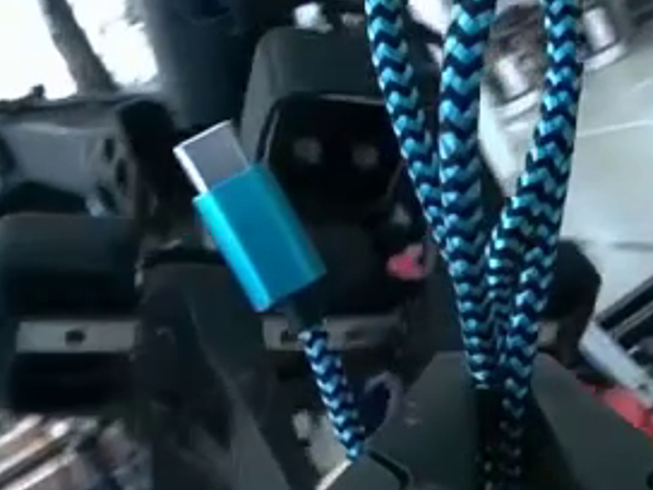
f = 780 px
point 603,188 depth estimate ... 4091 mm
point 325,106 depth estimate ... 232 mm
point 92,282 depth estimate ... 235 mm
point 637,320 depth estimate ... 761 mm
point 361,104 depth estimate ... 233 mm
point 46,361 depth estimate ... 236 mm
